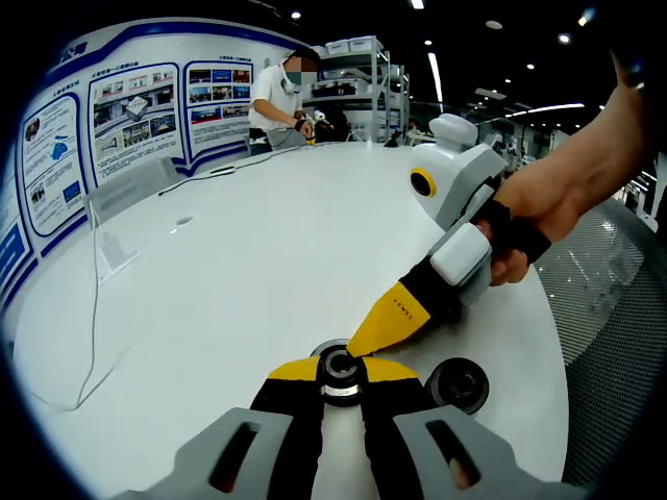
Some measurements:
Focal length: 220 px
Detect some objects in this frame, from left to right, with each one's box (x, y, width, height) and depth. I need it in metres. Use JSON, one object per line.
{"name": "white storage bin", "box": [322, 68, 47, 11], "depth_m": 2.876}
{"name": "white storage bin", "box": [330, 78, 39, 17], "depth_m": 1.895}
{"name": "white storage bin", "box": [343, 110, 44, 17], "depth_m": 2.222}
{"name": "white storage bin", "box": [390, 92, 11, 16], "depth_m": 2.788}

